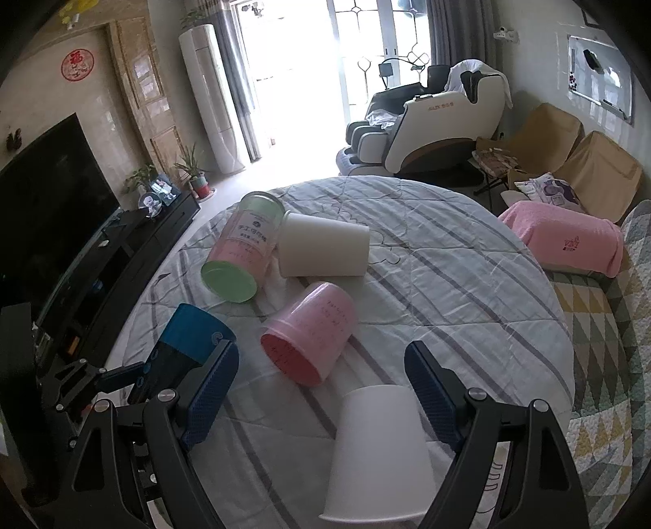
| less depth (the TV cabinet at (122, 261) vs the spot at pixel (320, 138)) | The TV cabinet at (122, 261) |
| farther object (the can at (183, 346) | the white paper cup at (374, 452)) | The can |
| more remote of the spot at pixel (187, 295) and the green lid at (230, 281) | The spot at pixel (187, 295) |
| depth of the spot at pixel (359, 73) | 1853 millimetres |
